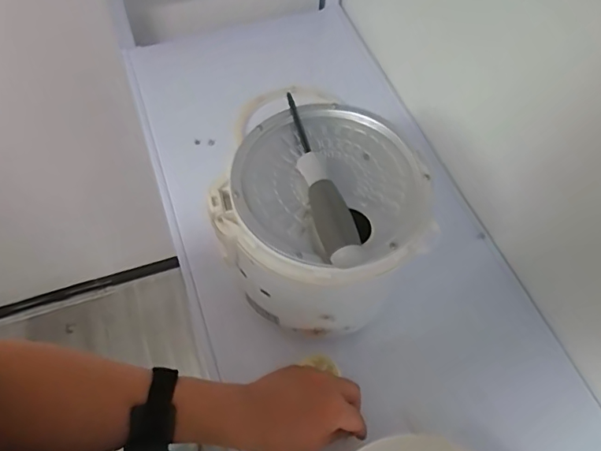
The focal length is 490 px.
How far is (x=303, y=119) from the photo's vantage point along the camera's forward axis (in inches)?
19.87

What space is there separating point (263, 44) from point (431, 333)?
0.623 meters

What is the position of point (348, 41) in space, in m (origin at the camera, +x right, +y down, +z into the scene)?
(0.090, -0.345, 0.928)

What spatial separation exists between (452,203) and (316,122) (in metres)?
0.265

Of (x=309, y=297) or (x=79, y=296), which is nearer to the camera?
(x=309, y=297)

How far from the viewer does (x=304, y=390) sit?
17.81 inches

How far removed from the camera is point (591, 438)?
0.531 meters

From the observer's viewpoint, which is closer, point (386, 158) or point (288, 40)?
point (386, 158)

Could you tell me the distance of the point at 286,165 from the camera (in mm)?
477

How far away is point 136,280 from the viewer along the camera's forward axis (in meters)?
1.634

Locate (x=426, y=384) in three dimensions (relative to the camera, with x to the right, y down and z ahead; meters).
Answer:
(0.138, 0.174, 0.544)

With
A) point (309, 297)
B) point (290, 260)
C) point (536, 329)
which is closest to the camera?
point (290, 260)

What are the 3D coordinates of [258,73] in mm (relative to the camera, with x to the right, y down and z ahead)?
(-81, -293, 951)

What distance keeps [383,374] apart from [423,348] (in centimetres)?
5.4

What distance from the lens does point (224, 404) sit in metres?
0.433

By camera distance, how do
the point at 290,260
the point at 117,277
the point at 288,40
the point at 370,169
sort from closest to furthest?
the point at 290,260 → the point at 370,169 → the point at 288,40 → the point at 117,277

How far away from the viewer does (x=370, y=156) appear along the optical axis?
0.488 meters

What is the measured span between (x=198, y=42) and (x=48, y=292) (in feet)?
3.345

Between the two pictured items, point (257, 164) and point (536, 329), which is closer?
point (257, 164)

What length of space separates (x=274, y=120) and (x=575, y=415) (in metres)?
0.449

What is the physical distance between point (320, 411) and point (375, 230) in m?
0.172

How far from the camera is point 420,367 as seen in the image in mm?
551

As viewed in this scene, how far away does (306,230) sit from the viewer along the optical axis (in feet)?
1.441
